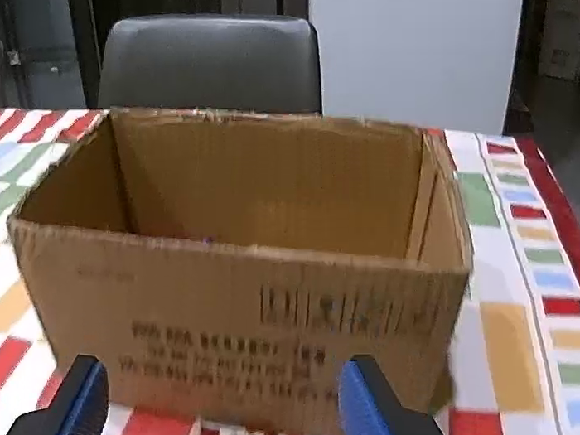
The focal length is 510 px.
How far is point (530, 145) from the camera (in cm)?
59.2
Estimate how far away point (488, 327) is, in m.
0.357
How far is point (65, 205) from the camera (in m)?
0.308
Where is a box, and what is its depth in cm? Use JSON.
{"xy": [223, 257], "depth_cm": 21.9}
